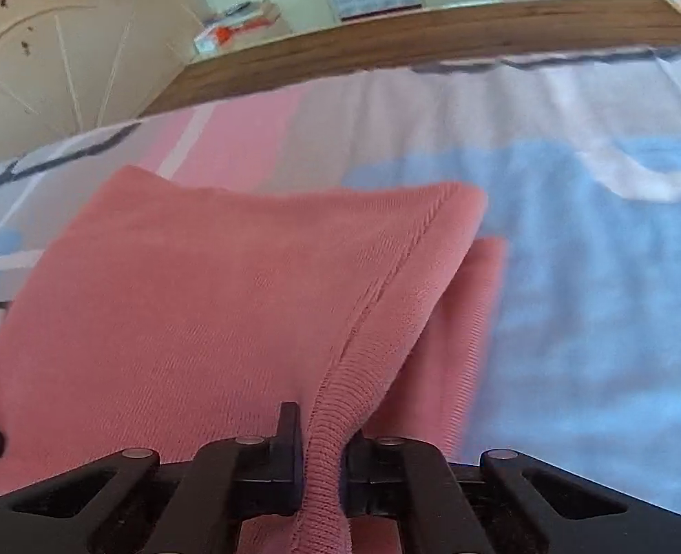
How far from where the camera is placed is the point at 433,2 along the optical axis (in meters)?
2.00

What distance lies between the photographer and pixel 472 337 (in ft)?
0.62

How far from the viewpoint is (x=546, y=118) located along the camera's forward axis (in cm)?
30.2

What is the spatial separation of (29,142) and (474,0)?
1.84 m

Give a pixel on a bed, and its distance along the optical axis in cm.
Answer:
(629,299), 19.4 cm

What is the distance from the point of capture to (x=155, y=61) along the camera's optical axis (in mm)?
1771

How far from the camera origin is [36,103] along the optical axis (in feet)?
4.02

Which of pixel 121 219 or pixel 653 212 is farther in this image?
pixel 121 219

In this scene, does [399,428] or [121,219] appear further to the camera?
[121,219]

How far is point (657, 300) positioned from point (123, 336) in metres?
0.23

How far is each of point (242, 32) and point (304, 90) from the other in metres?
1.89

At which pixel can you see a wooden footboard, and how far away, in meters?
(422, 37), 1.487 meters

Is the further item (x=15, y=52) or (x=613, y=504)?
(x=15, y=52)

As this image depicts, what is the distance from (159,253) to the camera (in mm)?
228

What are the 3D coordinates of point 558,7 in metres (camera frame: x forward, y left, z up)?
(1.408, -0.722, 0.884)

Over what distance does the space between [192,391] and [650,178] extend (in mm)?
248

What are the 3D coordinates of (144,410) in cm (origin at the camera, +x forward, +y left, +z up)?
(16.8, 6.9, -4.7)

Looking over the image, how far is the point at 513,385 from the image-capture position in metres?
0.18

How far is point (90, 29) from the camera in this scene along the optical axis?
141.9 cm
